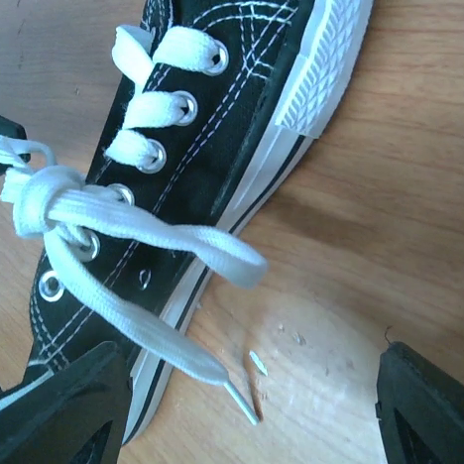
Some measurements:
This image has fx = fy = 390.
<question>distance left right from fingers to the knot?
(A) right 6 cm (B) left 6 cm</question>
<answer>B</answer>
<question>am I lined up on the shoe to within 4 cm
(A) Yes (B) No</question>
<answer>B</answer>
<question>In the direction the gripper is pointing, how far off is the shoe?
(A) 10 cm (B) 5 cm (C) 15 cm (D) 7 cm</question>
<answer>B</answer>
